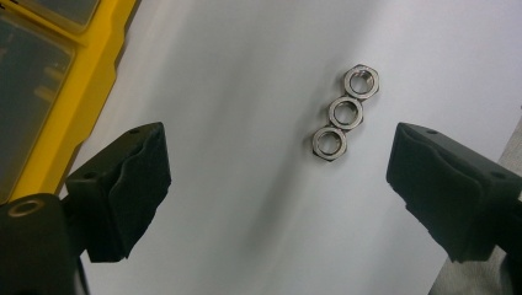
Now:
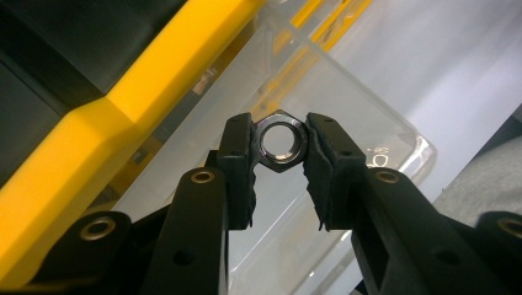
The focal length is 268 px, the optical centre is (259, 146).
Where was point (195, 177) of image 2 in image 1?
on the gripper
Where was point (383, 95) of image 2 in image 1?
out of view
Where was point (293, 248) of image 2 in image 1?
out of view
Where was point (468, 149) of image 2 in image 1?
out of view
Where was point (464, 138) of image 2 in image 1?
out of view
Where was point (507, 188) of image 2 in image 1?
out of view
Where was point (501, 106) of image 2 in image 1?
out of view
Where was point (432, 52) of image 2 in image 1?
out of view
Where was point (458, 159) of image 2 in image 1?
out of view
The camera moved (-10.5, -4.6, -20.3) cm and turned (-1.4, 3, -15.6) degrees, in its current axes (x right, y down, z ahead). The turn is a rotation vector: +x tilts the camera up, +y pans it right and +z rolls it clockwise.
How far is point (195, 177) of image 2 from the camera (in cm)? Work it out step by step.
Match in image 1: it moves with the camera, so can't triangulate
Estimated depth ~ 8.0 cm
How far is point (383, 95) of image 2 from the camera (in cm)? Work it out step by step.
Match in image 1: out of view, so can't triangulate
Estimated depth ~ 38.2 cm
